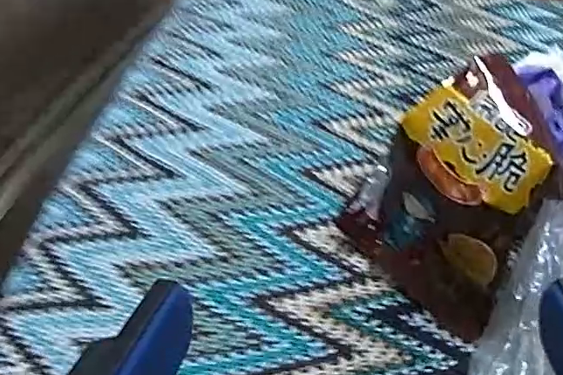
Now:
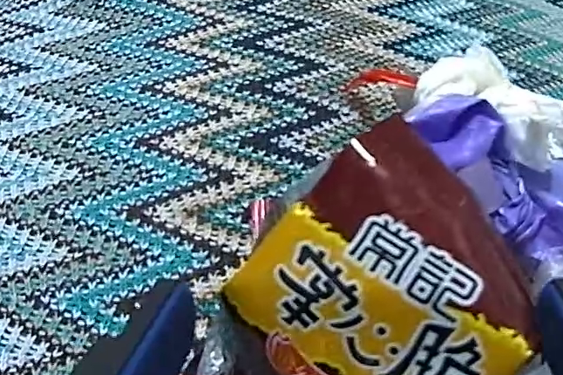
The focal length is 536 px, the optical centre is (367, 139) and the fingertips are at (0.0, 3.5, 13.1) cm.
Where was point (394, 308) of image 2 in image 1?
[488, 133]
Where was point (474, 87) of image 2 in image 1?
[547, 65]
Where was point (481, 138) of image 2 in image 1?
[546, 87]
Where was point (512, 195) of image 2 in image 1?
[561, 126]
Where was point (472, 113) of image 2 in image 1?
[543, 75]
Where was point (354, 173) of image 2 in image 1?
[476, 72]
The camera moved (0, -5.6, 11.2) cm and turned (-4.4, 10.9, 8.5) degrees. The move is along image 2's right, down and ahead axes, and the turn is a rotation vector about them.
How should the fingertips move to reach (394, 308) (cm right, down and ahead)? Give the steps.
In image 1: (488, 133)
Lens distortion: small
With the camera's turn undone = (488, 133) rotated by (4.4, -10.9, -8.5) degrees = (379, 82)
Parallax in y = 82 - 308 = -226 px
Pixels from centre = 82 - 139 = -57 px
Depth = (focal length * move down - pixels from centre * move ahead) / parallax = (536 * (-5.6) - (-57) * 11.2) / (-226) = (-3001.6 - (-638.4)) / (-226) = -2363.2 / (-226) = 10.5 cm
Right of the camera = (x - centre x) * depth / focal length = (394 - 367) * 10.5 / 536 = 0.5 cm
Down from the camera = (y - centre y) * depth / focal length = (308 - 139) * 10.5 / 536 = 3.3 cm
From the fingertips = (right, down, depth) - fingertips = (0.5, 3.3, 10.5) - (0.0, 3.5, 13.1) = (0.5, -0.2, -2.6) cm
Between the fingers? maybe
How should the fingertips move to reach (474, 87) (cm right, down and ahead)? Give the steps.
In image 1: (547, 65)
Lens distortion: too large to triangulate
Depth by eye ~ 19.5 cm
Right of the camera = (x - centre x) * depth / focal length = (474 - 367) * 19.5 / 536 = 3.9 cm
Down from the camera = (y - centre y) * depth / focal length = (87 - 139) * 19.5 / 536 = -1.9 cm
From the fingertips = (right, down, depth) - fingertips = (3.9, -1.9, 19.5) - (0.0, 3.5, 13.1) = (3.9, -5.4, 6.4) cm
Between the fingers? no
